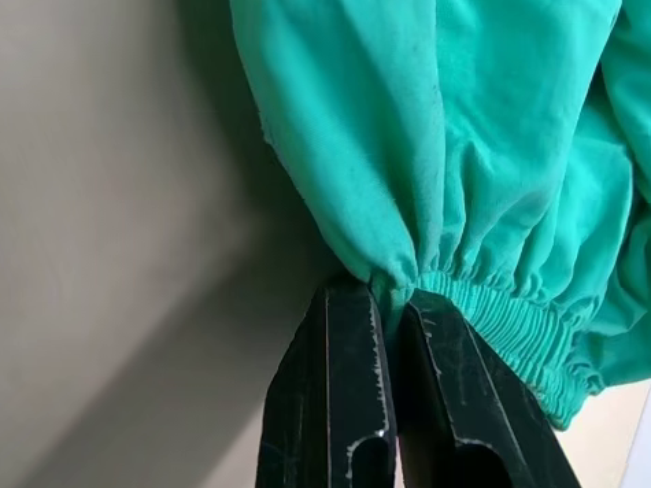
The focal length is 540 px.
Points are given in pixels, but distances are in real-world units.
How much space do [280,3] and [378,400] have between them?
0.161 ft

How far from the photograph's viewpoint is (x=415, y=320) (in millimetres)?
75

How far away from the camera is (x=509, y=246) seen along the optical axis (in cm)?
10.7

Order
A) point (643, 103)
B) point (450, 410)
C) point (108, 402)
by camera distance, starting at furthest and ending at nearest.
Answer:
point (643, 103)
point (108, 402)
point (450, 410)

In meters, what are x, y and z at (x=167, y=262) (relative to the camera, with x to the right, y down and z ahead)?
(-0.024, 0.003, 0.085)

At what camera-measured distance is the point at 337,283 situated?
0.270 feet

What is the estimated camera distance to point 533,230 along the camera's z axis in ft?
0.37

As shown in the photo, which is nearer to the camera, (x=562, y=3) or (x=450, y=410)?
(x=450, y=410)

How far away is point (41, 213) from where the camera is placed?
0.07 metres

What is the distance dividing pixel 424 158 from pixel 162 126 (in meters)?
0.04

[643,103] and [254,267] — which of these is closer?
[254,267]

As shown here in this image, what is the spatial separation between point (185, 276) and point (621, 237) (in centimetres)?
11.1

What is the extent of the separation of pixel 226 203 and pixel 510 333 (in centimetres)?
7.1

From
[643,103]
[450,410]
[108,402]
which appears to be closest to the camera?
[450,410]

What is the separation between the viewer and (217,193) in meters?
0.09

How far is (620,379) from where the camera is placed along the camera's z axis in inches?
6.12

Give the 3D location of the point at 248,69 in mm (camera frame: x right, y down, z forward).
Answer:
(-10, -23, 72)

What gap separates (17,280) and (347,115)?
4.9 centimetres

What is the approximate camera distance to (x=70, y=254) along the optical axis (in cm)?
7.6

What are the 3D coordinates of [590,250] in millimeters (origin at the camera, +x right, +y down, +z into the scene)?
(66, 2, 134)

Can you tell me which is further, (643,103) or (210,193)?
(643,103)

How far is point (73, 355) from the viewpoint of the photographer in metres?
0.08
